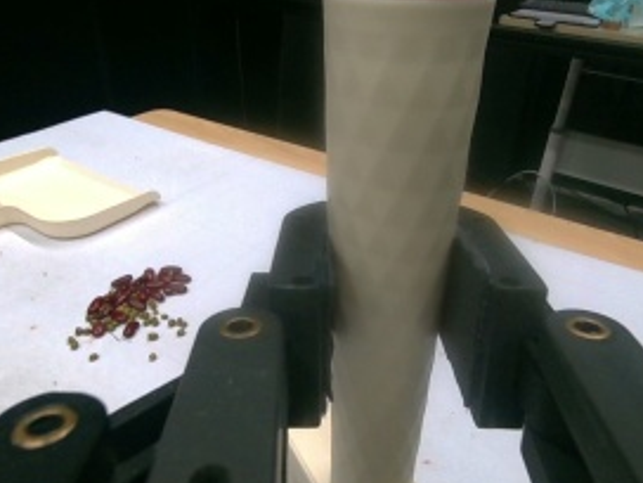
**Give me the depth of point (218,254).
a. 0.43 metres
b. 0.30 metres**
a.

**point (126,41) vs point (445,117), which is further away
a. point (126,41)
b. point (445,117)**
a.

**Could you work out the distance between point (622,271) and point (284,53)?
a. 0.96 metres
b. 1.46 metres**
b.

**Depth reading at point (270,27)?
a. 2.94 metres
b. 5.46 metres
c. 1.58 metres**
c.

